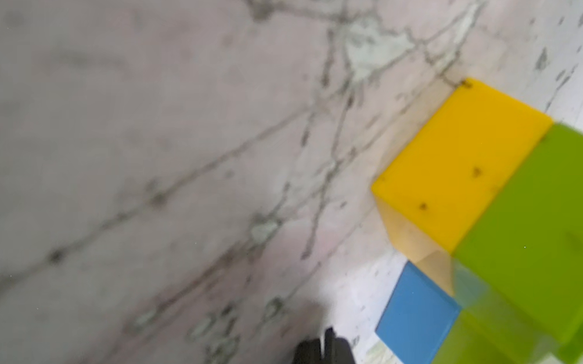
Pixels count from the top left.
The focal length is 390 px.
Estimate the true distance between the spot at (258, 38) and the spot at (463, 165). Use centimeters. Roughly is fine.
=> approx. 5 centimeters
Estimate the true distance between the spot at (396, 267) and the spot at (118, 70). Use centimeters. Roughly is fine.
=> approx. 10 centimeters
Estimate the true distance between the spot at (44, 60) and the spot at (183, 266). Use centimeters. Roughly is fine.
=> approx. 3 centimeters
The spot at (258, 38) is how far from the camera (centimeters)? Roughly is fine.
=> approx. 4 centimeters
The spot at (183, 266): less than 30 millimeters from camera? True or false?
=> false
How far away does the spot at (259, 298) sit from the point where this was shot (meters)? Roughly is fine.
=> approx. 0.07 meters
